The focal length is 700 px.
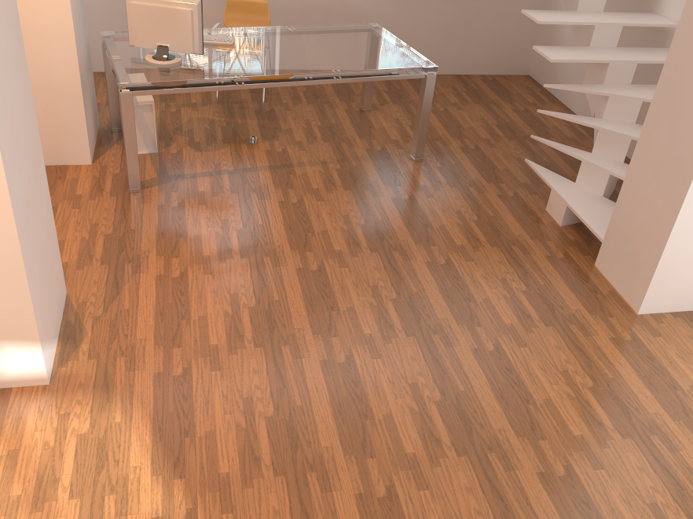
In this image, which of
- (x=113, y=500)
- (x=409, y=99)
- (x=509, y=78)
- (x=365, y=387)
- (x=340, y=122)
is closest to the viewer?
(x=113, y=500)

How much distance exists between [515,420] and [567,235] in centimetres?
184

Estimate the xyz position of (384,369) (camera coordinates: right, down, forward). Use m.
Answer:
(0.19, 0.54, 3.45)

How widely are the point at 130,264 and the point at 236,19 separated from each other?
2937 mm

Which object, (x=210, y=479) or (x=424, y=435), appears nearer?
(x=210, y=479)

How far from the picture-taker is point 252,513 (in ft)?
8.88

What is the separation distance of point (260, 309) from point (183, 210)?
1147 millimetres

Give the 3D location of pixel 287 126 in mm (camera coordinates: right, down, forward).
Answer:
(-488, -1105, 5789)

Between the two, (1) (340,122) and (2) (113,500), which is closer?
(2) (113,500)

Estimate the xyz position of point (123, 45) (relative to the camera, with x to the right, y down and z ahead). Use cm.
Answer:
(-157, -151, 488)

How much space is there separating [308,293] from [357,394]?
81 cm

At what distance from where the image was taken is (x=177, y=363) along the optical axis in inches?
132

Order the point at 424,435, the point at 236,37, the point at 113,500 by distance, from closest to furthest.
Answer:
the point at 113,500 < the point at 424,435 < the point at 236,37

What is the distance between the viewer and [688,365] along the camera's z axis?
368cm

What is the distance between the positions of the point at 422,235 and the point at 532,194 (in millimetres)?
1114

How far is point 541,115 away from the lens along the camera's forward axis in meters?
6.49

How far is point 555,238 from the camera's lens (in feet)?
15.3

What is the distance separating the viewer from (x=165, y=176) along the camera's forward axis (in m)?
4.90

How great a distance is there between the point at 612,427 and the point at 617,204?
1472 mm

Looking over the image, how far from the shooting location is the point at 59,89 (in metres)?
4.61

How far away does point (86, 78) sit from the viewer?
4915 millimetres

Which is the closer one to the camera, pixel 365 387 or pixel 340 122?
pixel 365 387

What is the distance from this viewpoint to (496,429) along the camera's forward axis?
319 centimetres
